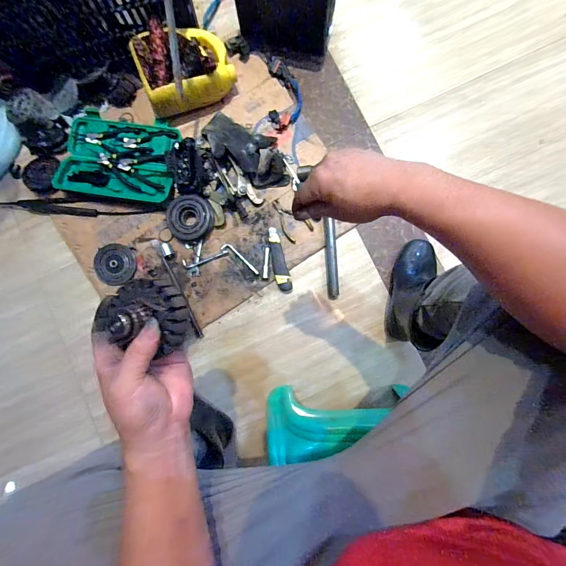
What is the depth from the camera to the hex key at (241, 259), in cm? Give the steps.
Opposite edges: (222, 245), (259, 273)
Real span across the view ≈ 11.5 cm
Span in pixels = √((259 - 222)² + (273 - 245)²) = 46 px
Focal length ≈ 300 px
Depth = focal length × real span / span in pixels = 300 × 11.5 / 46 = 75.0 cm
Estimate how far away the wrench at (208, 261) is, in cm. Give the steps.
Opposite edges: (184, 266), (228, 254)
Real span across the view ≈ 11.6 cm
Span in pixels = √((228 - 184)² + (266 - 254)²) = 46 px
Depth = focal length × real span / span in pixels = 300 × 11.6 / 46 = 75.7 cm
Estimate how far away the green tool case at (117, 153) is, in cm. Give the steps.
Opposite edges: (59, 164), (174, 184)
Real span across the view ≈ 29.5 cm
Span in pixels = √((174 - 59)² + (184 - 164)²) = 117 px
Depth = focal length × real span / span in pixels = 300 × 29.5 / 117 = 75.6 cm
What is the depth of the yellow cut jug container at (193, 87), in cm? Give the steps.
Opposite edges: (141, 81), (226, 49)
Real span across the view ≈ 22.7 cm
Span in pixels = √((226 - 141)² + (81 - 49)²) = 91 px
Depth = focal length × real span / span in pixels = 300 × 22.7 / 91 = 74.8 cm
